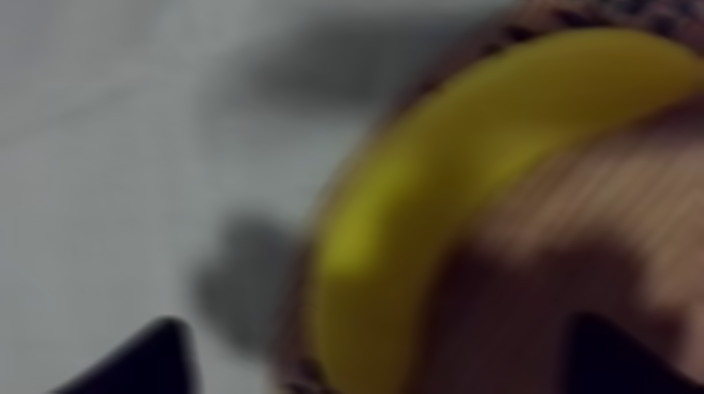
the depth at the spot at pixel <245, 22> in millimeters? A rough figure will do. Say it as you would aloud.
two hundred fourteen millimetres
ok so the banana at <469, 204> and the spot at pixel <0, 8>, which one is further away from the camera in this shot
the spot at pixel <0, 8>
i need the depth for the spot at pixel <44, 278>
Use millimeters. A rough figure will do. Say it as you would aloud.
two hundred fifty-nine millimetres
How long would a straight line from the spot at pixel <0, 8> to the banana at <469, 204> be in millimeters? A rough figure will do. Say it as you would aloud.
two hundred sixty-three millimetres
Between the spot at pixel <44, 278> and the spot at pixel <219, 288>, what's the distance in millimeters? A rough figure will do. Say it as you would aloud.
one hundred two millimetres
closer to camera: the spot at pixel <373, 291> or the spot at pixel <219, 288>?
the spot at pixel <373, 291>
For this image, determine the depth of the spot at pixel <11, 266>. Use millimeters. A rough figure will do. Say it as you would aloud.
two hundred sixty-nine millimetres
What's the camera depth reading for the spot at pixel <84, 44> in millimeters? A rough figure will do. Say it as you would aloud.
two hundred forty-five millimetres
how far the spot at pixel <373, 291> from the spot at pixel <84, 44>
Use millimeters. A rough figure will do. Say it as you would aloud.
one hundred seventy-seven millimetres
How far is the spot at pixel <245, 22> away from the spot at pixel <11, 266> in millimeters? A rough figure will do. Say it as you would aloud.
one hundred seventy-one millimetres
